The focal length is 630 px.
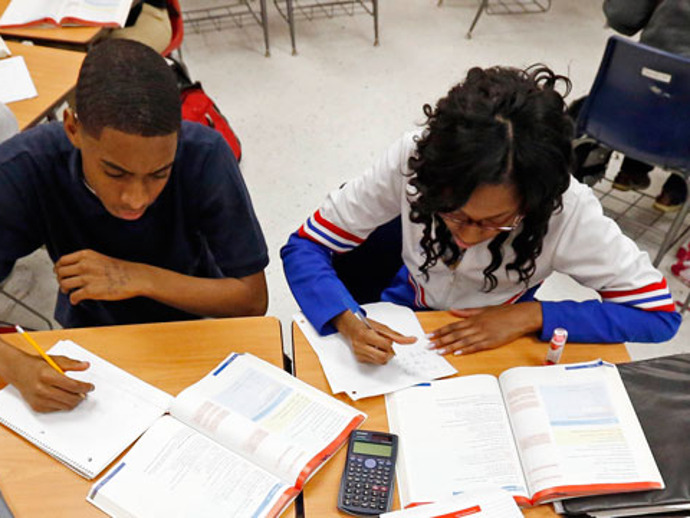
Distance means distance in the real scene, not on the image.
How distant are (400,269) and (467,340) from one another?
35 cm

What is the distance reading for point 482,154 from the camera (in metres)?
1.04

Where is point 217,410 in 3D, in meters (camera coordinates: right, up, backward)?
(-0.22, -0.26, -1.07)

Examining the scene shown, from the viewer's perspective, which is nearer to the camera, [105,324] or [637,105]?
[105,324]

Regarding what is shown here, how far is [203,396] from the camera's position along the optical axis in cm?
110

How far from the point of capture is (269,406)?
1089mm

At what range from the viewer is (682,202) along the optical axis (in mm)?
2730

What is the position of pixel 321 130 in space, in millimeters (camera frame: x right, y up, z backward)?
(-122, 651, -3176)

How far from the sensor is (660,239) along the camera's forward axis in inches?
105

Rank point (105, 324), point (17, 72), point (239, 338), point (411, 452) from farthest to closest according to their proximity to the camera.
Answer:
point (17, 72), point (105, 324), point (239, 338), point (411, 452)

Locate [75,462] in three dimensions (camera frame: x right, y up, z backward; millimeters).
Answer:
(-440, -332, -1001)

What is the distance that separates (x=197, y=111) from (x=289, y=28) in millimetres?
1674

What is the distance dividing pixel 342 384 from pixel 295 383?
0.29 feet

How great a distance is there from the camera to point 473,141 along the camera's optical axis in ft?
3.42

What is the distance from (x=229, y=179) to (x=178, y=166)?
0.10 meters

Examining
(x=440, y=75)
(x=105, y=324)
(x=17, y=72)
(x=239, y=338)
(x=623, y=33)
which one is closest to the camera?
(x=239, y=338)

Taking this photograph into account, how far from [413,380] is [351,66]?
2.85 metres

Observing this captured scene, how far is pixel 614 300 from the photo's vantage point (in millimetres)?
1299

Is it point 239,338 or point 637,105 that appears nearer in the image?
point 239,338

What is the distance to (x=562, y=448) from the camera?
3.37 ft

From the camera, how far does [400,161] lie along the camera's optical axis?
51.2 inches

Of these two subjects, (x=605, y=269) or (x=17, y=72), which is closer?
(x=605, y=269)

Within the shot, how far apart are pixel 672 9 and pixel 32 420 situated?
2430 mm
